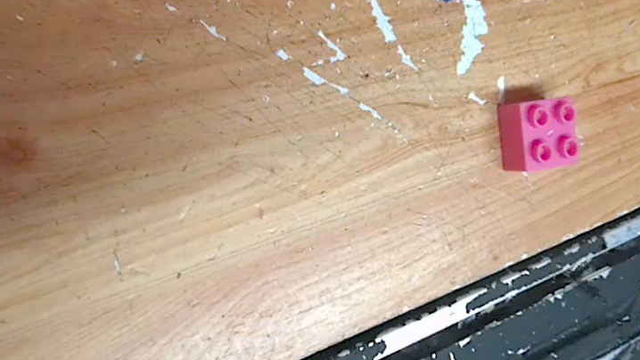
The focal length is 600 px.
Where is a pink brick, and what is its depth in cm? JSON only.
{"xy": [540, 136], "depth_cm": 28.9}
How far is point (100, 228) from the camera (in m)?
0.24
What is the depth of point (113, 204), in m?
0.24
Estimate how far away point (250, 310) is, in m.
0.26
